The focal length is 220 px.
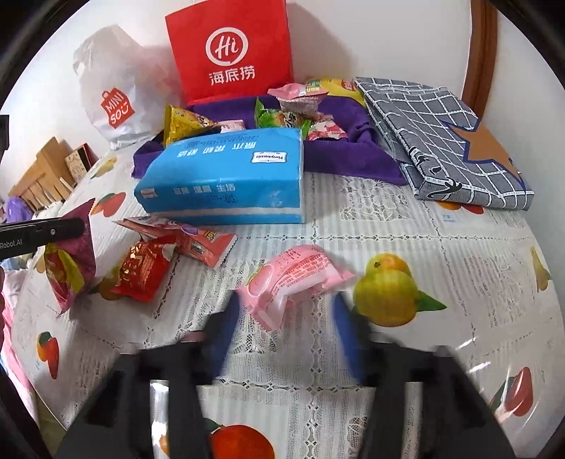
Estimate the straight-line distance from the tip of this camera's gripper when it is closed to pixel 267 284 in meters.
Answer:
0.017

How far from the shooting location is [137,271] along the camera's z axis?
0.146 meters

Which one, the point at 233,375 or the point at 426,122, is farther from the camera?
the point at 426,122

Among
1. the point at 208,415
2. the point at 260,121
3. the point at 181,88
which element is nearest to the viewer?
the point at 208,415

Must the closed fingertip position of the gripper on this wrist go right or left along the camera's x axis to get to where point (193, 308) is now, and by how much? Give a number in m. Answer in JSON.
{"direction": "left", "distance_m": 0.071}

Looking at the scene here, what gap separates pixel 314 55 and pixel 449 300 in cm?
51.0

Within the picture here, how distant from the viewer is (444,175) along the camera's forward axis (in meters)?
0.175

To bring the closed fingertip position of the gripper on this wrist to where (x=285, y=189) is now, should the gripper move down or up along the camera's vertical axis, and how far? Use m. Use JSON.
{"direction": "up", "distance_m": 0.073}

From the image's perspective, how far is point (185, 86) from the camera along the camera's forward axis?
33.0 centimetres

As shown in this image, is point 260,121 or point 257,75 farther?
point 257,75

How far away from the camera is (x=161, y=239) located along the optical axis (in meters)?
0.168

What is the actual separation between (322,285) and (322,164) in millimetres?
146

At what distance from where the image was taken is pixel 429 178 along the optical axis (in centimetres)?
17.2

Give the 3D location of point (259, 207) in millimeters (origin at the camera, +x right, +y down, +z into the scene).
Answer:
(-22, -26, 174)

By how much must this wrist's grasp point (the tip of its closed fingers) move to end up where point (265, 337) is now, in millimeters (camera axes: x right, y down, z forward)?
(-15, 26, 2)

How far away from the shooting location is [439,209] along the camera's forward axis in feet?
0.631

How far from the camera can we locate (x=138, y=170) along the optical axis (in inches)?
10.22

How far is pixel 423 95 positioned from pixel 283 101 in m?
0.312

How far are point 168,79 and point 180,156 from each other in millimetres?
359

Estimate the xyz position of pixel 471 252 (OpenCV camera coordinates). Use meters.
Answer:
(0.181, 0.013, 0.156)

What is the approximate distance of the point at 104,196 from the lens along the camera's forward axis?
0.262 meters

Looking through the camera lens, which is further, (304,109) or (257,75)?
(257,75)

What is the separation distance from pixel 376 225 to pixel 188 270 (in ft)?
0.556

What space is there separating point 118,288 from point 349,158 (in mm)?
259

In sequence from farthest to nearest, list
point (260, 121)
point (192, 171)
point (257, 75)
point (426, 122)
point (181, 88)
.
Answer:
point (181, 88) → point (257, 75) → point (426, 122) → point (260, 121) → point (192, 171)

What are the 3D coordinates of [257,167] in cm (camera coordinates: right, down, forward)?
(-2.2, -5.4, 15.4)

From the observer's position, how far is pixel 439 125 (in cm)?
27.3
